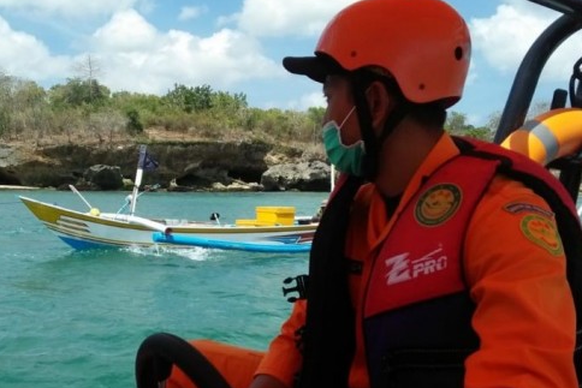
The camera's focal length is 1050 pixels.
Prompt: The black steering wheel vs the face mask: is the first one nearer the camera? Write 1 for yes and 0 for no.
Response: 1

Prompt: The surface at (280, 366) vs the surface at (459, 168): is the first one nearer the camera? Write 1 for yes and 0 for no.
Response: 0

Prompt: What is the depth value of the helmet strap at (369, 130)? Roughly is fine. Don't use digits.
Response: one hundred eighty-two centimetres

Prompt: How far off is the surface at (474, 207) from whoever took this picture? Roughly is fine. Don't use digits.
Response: one hundred sixty-four centimetres

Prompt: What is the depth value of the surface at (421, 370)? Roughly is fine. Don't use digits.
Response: one hundred sixty-seven centimetres

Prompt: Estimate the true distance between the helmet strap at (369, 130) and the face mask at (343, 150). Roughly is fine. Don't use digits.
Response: seven centimetres

